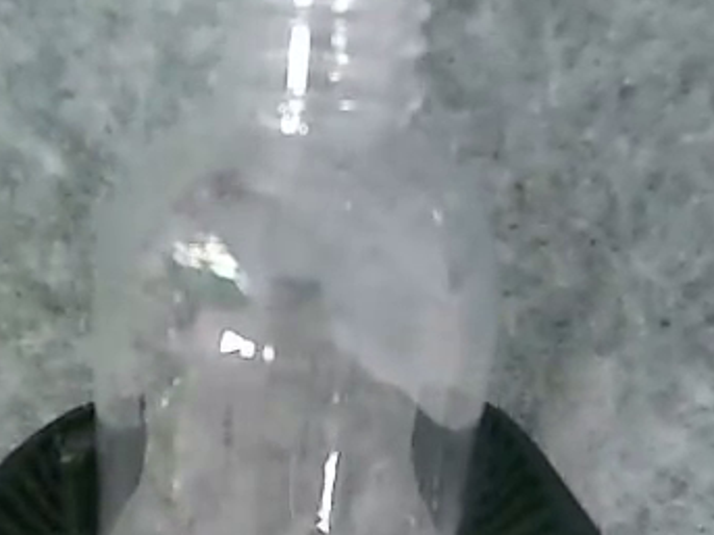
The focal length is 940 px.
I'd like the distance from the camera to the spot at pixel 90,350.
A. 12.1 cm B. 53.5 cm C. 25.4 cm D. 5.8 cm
A
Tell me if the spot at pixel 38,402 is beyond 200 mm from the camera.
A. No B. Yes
A
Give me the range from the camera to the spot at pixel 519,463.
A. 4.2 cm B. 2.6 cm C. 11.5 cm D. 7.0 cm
C
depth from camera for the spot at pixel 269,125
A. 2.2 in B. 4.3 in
B
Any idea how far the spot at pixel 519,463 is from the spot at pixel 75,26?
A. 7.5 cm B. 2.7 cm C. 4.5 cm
A
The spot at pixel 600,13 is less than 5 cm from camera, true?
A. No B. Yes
A
